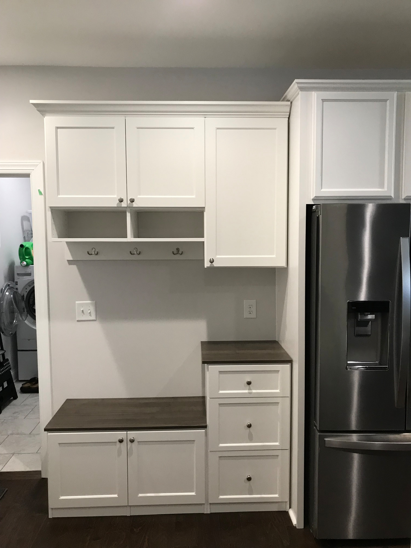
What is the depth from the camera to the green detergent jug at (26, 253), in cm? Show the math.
Edge pixels: (25, 241), (26, 265)
Real size across the line of sight ≈ 28.8 cm
Size in pixels = sqrt((26 - 25)^2 + (265 - 241)^2) = 24 px
Focal length ≈ 400 px
Distance = focal length * real size / size in pixels = 400 * 28.8 / 24 = 480.0 cm
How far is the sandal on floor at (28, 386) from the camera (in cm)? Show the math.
Edge pixels: (19, 388), (38, 388)
Real size across the line of sight ≈ 20.9 cm
Size in pixels = 38 - 19 = 19 px
Distance = focal length * real size / size in pixels = 400 * 20.9 / 19 = 440.0 cm
